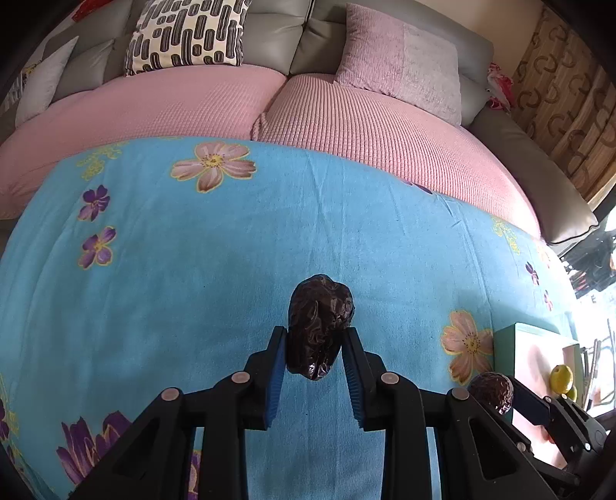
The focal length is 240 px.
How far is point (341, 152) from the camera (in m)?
0.304
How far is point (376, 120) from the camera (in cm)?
36.2
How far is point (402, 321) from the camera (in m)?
0.178
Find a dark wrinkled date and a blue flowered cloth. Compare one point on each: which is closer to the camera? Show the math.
Dark wrinkled date: at (322, 308), depth ≈ 11.4 cm
Blue flowered cloth: at (154, 262), depth ≈ 15.0 cm
Comparison: 11.4 < 15.0
Closer to the camera: dark wrinkled date
